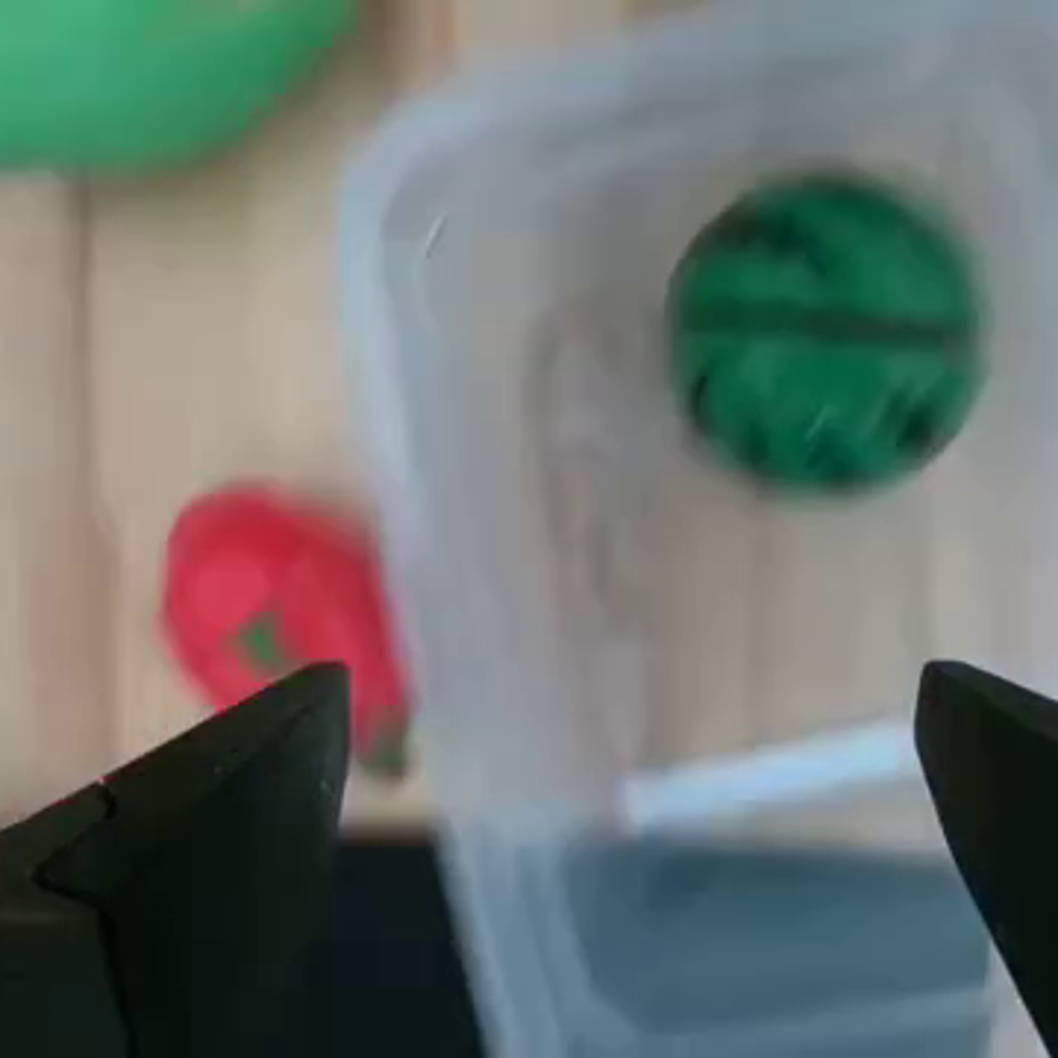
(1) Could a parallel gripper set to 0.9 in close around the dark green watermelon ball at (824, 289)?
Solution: No
